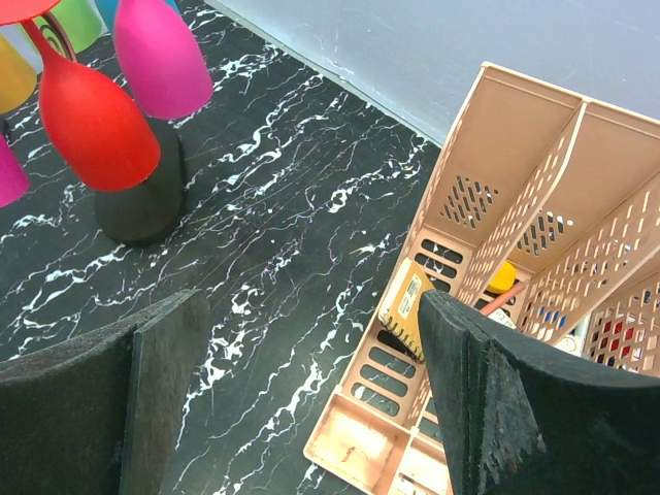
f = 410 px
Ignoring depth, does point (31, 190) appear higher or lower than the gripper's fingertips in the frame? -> In the frame, point (31, 190) appears higher than the gripper's fingertips.
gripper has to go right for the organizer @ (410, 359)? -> Yes
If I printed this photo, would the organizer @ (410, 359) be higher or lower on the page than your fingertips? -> The organizer @ (410, 359) is lower in the photo.
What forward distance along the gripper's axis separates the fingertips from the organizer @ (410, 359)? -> 124 millimetres along the approach axis.
